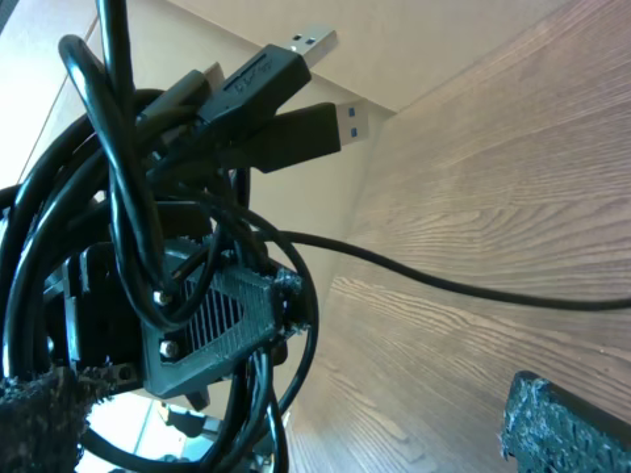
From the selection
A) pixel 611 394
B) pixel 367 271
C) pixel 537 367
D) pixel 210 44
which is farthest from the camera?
pixel 210 44

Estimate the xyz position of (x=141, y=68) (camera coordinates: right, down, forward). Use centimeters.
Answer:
(-38.0, -36.6, 91.1)

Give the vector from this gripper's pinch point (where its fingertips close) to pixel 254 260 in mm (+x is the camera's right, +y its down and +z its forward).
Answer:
(-18, -26, 56)

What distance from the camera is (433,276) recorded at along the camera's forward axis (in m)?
0.541

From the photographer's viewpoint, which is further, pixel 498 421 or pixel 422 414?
pixel 422 414

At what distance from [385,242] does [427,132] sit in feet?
0.677

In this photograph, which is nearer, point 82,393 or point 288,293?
point 82,393

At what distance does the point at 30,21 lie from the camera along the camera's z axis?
87.0cm

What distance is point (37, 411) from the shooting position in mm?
74

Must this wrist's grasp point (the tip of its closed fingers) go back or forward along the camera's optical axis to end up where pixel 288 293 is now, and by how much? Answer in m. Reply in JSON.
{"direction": "forward", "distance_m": 0.046}

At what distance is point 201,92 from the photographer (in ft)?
0.475

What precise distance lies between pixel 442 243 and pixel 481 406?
0.228 meters

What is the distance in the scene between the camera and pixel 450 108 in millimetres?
701

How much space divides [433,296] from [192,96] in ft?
1.570

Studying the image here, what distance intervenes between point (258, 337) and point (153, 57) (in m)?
0.947

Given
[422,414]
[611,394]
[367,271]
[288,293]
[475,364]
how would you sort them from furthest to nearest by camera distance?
1. [367,271]
2. [422,414]
3. [475,364]
4. [611,394]
5. [288,293]

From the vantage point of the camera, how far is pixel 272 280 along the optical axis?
0.463 feet

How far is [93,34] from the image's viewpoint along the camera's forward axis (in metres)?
0.893

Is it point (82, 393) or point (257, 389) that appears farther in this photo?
point (257, 389)

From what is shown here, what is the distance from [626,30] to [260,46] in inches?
28.92

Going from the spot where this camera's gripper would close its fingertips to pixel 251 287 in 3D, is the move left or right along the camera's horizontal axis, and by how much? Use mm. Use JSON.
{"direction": "left", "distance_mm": 18}

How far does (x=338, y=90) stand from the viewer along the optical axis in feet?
3.233

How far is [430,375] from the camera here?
51.1 cm

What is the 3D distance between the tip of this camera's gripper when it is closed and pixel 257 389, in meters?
0.063

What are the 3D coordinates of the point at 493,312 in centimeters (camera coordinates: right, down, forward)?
(18.3, 7.8, 44.4)

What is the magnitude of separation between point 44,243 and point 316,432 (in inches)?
29.83

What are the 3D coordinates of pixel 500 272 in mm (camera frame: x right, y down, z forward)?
(195, 38, 456)
